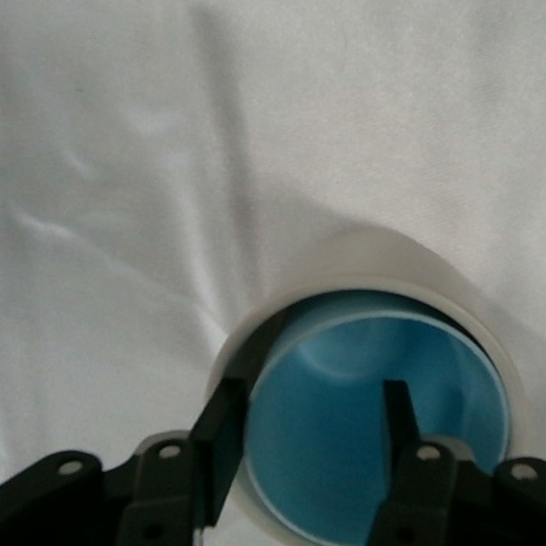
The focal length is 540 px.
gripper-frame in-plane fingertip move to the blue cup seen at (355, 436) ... 1 cm to the right / 2 cm down
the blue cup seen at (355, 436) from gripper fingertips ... 4 cm
